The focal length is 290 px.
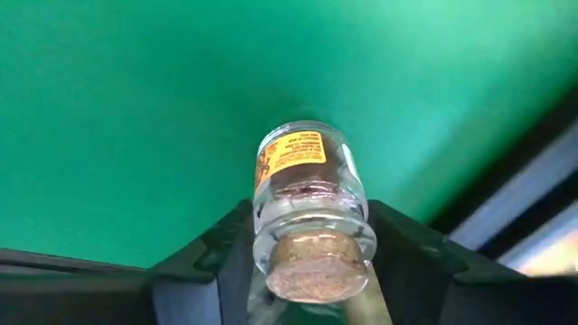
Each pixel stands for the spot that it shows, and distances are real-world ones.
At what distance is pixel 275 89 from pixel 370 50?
0.129ft

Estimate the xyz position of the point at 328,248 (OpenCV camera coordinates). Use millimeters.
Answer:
(10, 23, 78)

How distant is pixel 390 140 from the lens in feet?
0.45

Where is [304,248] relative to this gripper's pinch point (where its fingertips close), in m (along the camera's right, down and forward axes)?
(-0.007, 0.004, -0.031)

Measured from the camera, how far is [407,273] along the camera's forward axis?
76mm

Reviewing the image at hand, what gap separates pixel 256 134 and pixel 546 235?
186 mm

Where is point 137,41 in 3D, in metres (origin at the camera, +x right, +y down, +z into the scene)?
(-0.052, -0.042, 0.099)

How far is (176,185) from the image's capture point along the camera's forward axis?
0.456 ft

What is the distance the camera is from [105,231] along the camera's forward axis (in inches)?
5.94

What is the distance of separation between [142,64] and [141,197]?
2.59 inches

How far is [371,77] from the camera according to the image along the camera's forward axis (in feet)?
0.39

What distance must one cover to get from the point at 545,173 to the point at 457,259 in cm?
12.5

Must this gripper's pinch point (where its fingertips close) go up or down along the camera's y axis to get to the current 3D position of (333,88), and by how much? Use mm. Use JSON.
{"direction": "up", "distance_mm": 49}

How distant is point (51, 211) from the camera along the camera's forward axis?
5.45 inches

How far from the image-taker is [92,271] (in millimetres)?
169

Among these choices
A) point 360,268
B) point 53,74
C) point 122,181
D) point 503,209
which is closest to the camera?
point 360,268

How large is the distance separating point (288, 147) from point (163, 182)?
6.8cm

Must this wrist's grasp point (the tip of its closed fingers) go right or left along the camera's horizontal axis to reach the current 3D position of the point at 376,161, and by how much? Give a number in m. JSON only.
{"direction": "right", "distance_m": 0.032}

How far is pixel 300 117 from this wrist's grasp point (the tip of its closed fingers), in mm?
42

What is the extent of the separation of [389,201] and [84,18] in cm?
15.7

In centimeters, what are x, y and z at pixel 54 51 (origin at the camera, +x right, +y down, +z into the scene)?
(-7.9, -3.8, 9.8)

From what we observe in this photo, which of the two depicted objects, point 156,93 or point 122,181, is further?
point 122,181

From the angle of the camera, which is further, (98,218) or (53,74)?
(98,218)

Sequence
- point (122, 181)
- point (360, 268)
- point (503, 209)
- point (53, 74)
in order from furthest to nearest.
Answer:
point (503, 209) > point (122, 181) > point (53, 74) > point (360, 268)

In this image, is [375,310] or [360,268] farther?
[375,310]

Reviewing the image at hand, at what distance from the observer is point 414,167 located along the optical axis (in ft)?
0.49

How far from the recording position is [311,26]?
0.10m
